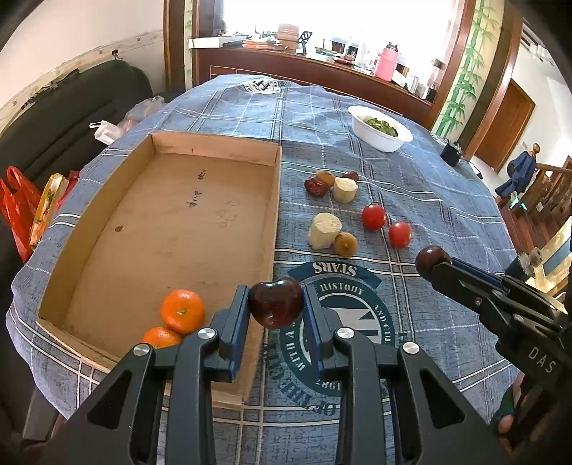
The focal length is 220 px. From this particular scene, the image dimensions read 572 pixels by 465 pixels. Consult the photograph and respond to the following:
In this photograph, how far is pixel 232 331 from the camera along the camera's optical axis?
0.265 ft

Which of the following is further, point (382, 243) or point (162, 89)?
point (162, 89)

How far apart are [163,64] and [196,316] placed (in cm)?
160.2

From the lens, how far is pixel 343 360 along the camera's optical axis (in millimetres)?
68

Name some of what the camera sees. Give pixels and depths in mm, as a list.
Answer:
- oranges (182,310): 148 mm
- cardboard tray (275,200): 229 mm

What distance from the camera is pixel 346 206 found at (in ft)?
0.93

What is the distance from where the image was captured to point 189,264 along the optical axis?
0.20 metres

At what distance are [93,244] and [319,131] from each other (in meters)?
0.43

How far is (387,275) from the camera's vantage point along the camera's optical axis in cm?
22.7

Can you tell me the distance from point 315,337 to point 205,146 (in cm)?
30.2

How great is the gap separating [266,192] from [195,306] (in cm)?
16.8

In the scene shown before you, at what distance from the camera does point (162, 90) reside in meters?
1.12

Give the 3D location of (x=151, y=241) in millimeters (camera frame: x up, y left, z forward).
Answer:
(-7, 131, 209)

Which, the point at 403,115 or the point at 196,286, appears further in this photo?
the point at 403,115

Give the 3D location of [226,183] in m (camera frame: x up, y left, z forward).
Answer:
(0.066, 0.063, 0.276)

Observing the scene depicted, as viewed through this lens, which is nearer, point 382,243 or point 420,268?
point 420,268

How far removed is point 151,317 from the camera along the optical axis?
0.539 feet

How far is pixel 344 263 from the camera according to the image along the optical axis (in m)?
0.23
